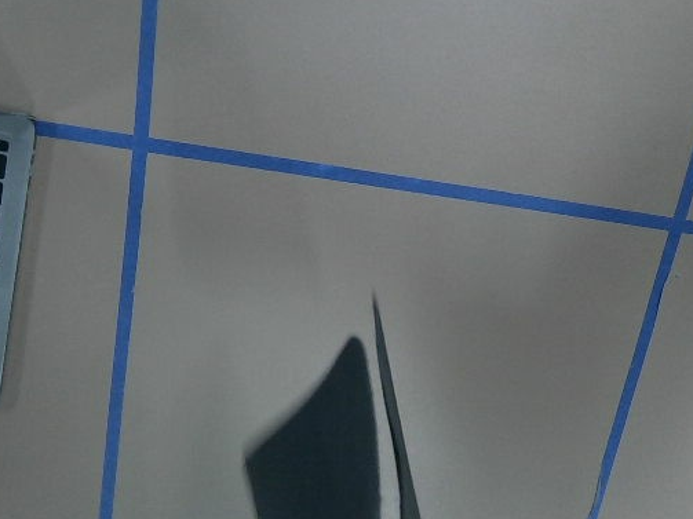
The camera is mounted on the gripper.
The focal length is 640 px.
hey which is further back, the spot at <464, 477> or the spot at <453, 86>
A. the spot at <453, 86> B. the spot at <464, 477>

B

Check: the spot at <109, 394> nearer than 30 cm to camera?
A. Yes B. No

B

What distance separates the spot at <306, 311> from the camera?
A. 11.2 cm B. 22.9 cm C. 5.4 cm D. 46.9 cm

D

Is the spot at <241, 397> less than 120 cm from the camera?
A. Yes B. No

A

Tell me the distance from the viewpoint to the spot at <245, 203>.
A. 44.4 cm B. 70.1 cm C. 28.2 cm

A

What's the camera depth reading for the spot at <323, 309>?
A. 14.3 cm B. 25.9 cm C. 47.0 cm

C

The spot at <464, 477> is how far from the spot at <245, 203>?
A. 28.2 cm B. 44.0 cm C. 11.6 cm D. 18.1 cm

A

